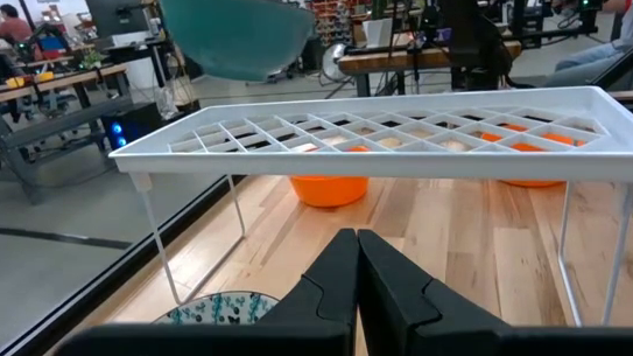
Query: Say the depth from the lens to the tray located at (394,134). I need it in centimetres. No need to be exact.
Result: 26
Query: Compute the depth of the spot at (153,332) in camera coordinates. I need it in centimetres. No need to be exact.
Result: 3
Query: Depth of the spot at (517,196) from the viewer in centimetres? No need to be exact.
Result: 42
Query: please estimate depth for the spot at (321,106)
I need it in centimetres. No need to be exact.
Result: 34
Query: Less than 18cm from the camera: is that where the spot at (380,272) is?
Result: Yes.
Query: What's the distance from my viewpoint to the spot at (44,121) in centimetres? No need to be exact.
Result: 281
